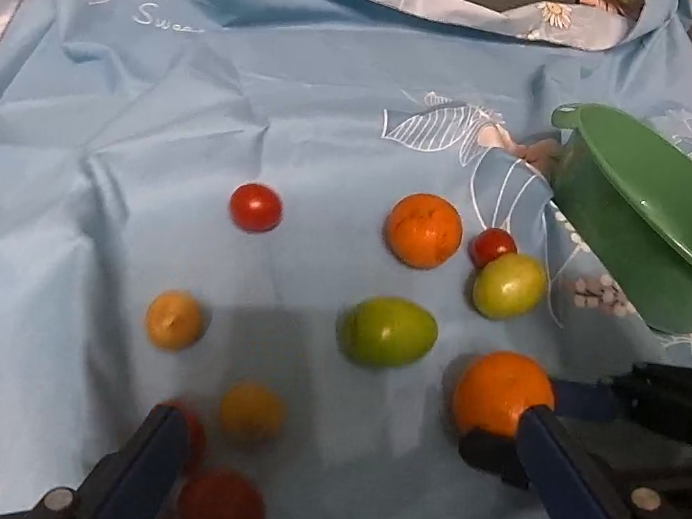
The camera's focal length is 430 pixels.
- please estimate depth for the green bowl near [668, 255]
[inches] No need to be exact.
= 8
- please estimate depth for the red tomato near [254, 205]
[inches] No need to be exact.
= 9
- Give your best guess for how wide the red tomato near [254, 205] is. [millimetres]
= 29
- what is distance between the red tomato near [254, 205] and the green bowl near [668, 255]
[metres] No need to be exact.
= 0.24
